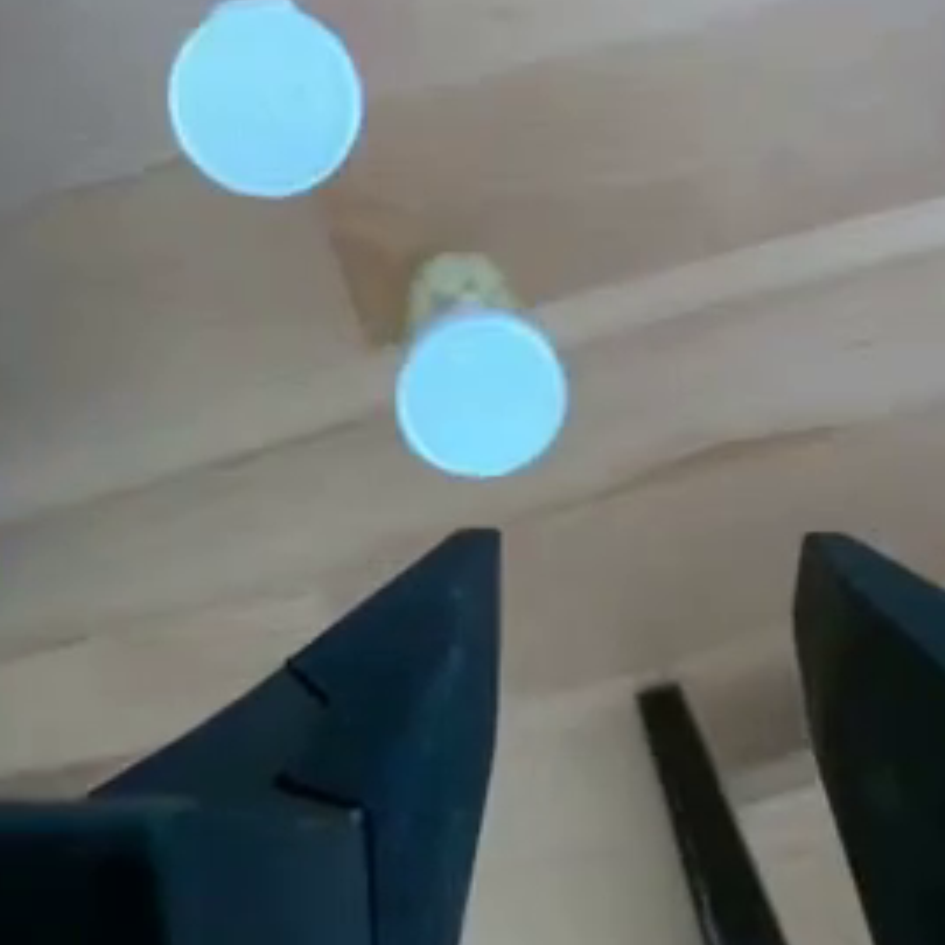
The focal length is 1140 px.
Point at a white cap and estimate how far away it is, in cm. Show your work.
Pixel: (267, 92)
Edge pixels: (194, 36), (338, 164)
Apparent span = sqrt((338 - 194)^2 + (164 - 36)^2) = 193 px
True span: about 2.6 cm
Distance from the camera = focal length * true span / apparent span = 1140 * 2.6 / 193 = 15.4 cm
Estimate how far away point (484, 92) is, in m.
0.220
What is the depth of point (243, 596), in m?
0.251
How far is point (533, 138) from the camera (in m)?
0.224
